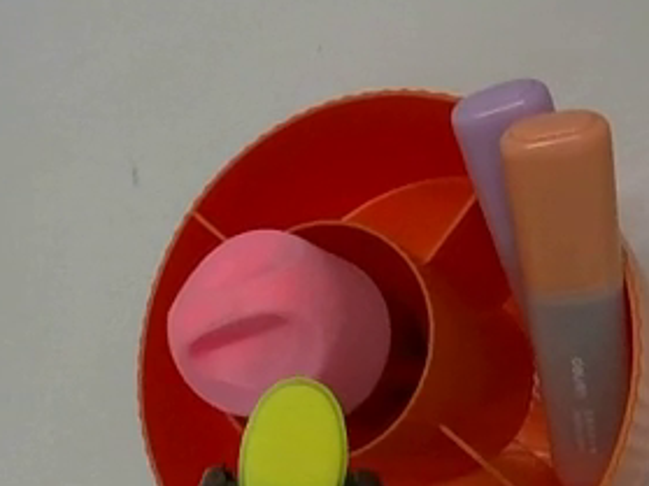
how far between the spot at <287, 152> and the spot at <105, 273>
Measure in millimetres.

Approx. 168 millimetres.

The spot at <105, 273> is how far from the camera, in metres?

Approx. 0.419 metres.

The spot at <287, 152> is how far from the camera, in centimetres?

Approx. 28.2 centimetres.

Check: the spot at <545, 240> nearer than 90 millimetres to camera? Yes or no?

No.

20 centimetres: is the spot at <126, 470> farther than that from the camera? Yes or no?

Yes.

